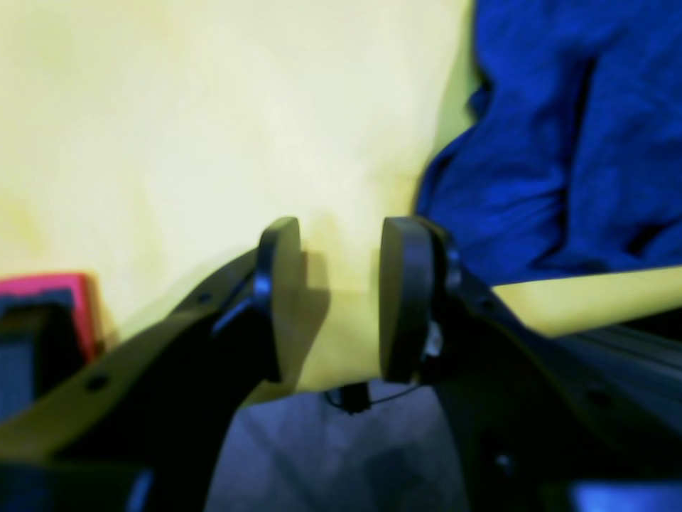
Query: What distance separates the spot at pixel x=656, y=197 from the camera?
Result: I'd say 0.202 m.
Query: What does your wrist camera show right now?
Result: My two black gripper fingers are open above the edge of a pale yellow surface, with a rumpled blue cloth at the upper right, a red-edged dark object at the left and a grey area below.
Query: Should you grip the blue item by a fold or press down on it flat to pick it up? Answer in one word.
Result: Fold
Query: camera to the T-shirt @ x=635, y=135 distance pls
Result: About 0.191 m from the camera.
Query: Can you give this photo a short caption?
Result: A robot's open gripper reaches over a pale yellow table with crumpled blue fabric on it.
